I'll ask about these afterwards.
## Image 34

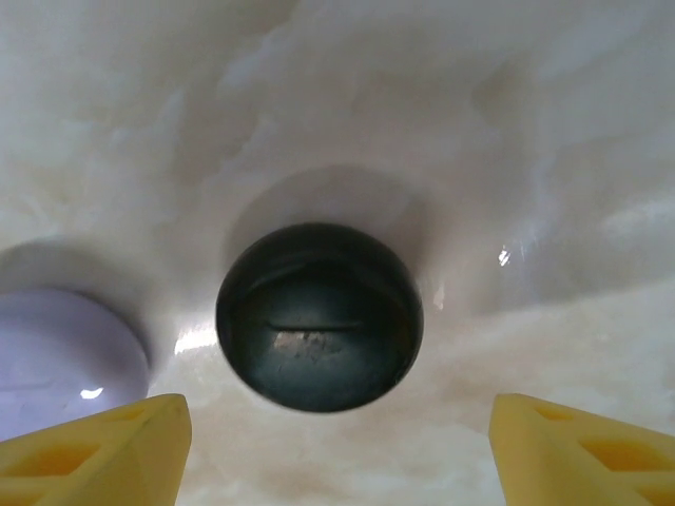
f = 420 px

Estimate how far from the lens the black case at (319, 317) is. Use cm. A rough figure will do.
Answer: 9
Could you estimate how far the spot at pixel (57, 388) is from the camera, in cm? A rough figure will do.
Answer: 10
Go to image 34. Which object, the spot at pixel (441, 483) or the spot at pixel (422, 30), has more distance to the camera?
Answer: spot at pixel (441, 483)
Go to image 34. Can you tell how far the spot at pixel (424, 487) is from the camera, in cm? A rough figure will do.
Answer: 14
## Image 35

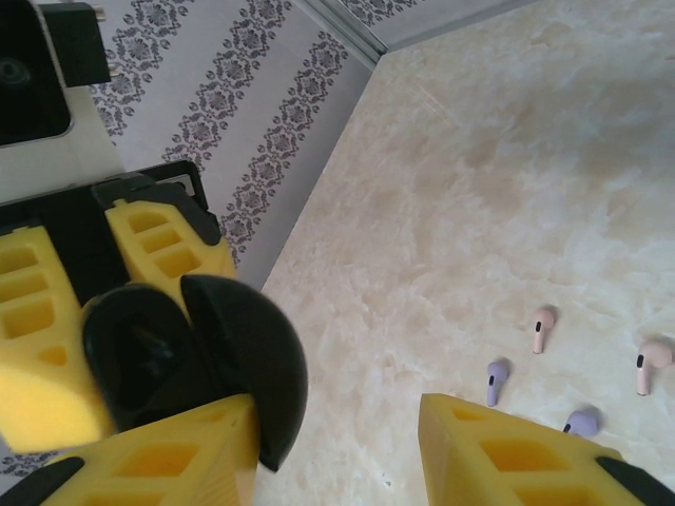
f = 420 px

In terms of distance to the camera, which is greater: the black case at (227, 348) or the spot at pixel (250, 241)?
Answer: spot at pixel (250, 241)
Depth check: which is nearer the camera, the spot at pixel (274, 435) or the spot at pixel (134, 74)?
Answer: spot at pixel (274, 435)
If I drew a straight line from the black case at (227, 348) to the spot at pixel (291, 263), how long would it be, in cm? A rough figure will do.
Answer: 61
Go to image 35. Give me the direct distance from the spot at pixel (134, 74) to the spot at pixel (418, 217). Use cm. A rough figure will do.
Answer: 50
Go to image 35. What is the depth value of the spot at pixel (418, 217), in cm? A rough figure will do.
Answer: 48
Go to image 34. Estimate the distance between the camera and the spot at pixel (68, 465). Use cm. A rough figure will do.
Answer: 7
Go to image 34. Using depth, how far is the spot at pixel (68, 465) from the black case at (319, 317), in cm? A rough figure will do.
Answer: 5
